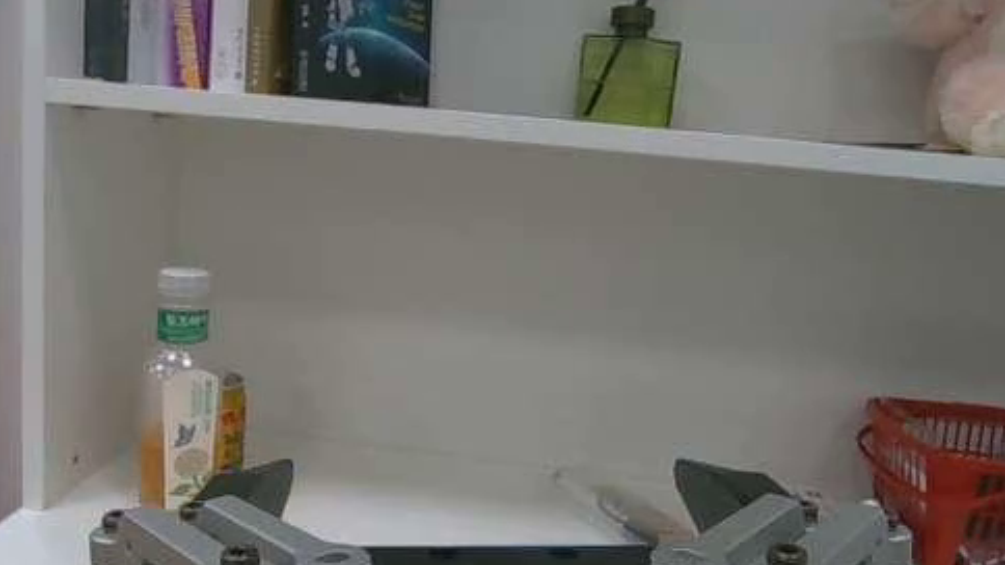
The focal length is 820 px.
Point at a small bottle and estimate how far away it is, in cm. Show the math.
Pixel: (640, 63)
Edges: (582, 59), (675, 69)
Size in the image = √((675 - 582)² + (69 - 59)²) = 94 px
Physical size ≈ 8.2 cm
Distance from the camera = focal length · physical size / size in the image = 820 · 8.2 / 94 = 71.5 cm
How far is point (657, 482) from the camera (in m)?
0.812
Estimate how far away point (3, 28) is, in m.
0.823
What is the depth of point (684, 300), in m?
0.790
